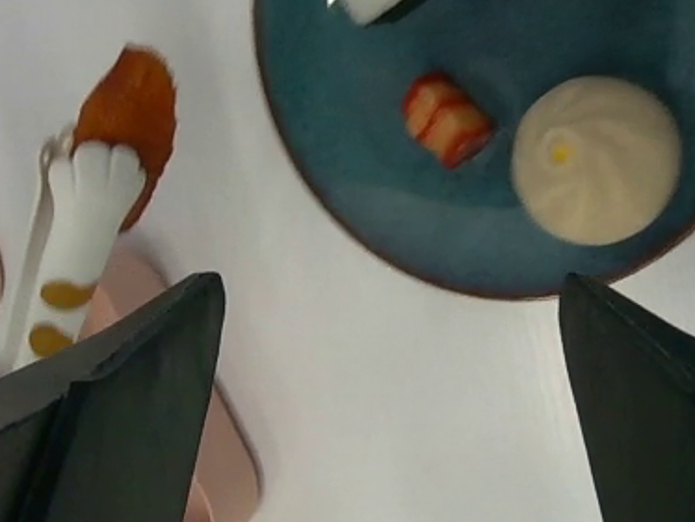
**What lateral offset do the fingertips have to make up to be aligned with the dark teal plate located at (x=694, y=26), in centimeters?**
10.2 to the right

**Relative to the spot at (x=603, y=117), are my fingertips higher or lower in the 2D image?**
lower

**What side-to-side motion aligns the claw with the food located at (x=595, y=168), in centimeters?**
6.6 to the right

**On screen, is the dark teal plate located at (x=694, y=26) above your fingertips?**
yes

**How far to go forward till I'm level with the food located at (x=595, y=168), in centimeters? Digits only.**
7.7

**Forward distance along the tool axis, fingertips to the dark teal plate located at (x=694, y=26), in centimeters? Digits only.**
11.8

